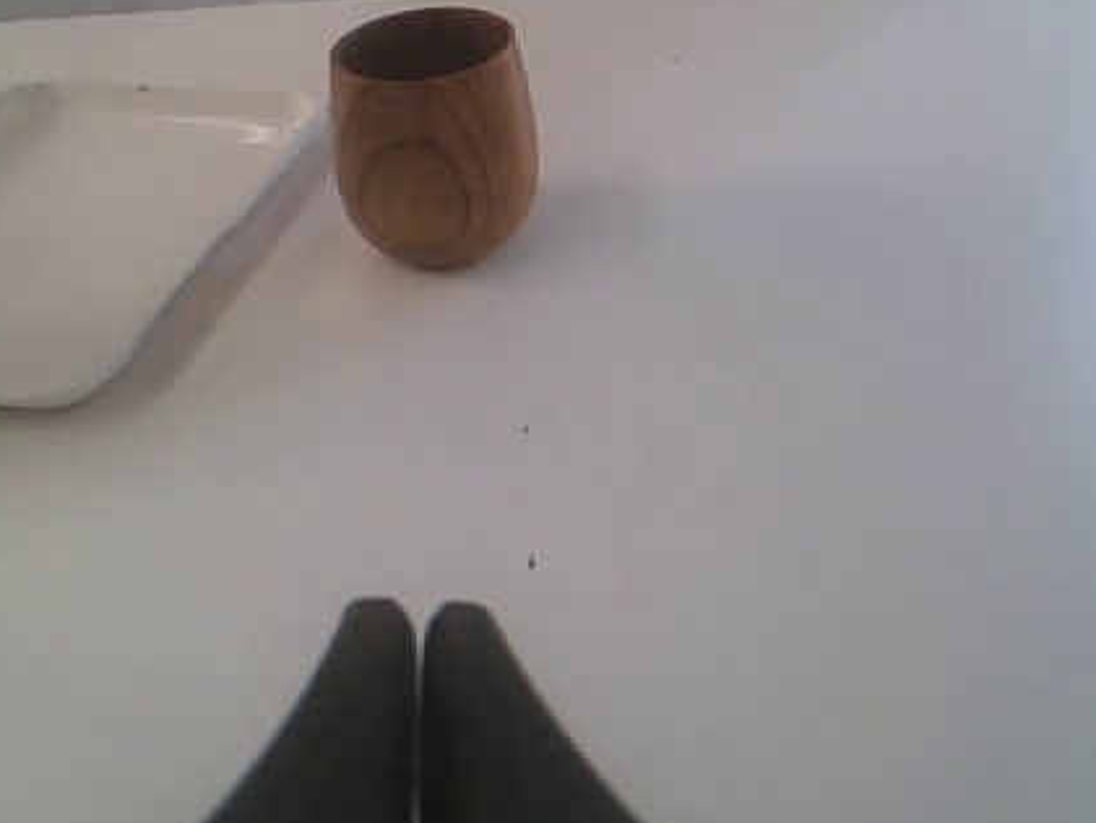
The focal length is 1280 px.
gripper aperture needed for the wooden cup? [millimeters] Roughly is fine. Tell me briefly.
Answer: Looks like 74 millimetres.
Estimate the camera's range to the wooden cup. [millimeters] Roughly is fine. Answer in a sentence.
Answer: It's about 443 millimetres away.
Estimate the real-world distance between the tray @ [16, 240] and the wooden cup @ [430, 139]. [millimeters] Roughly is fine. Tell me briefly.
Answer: Estimated: 202 millimetres.
